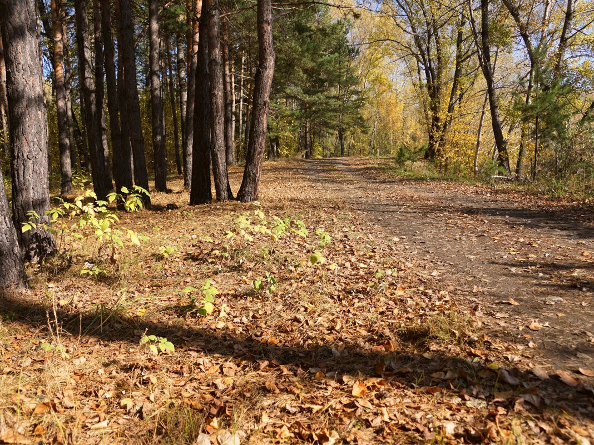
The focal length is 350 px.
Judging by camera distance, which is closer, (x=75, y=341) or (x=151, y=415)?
(x=151, y=415)

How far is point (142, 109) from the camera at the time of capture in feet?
113

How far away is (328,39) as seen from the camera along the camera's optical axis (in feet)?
84.4

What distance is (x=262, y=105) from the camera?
28.9 ft

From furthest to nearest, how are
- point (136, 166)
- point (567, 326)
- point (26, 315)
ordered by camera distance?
point (136, 166) > point (26, 315) > point (567, 326)

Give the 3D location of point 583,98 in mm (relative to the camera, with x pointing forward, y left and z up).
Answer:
(12033, -10151, 4392)

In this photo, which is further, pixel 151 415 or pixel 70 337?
pixel 70 337

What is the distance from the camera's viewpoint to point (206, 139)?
9.58 metres

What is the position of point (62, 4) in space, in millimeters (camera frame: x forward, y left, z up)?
(12831, 8542, 7959)

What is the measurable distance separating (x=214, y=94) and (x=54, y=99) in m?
20.8

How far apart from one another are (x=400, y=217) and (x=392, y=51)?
16225mm

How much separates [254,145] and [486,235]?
5.71m

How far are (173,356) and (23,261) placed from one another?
294 cm

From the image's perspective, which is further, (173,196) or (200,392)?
(173,196)

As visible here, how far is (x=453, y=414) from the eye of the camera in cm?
229

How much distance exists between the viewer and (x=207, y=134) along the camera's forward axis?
9.56 meters

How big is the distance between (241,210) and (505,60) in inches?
950

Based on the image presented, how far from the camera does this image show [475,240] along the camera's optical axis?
6.08m

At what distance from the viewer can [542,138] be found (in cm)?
1105

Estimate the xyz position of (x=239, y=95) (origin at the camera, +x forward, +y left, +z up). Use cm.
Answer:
(2606, 425, 954)

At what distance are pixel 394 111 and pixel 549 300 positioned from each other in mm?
47569

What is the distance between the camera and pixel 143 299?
4352mm

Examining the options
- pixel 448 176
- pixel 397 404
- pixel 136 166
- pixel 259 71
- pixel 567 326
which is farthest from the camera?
pixel 448 176
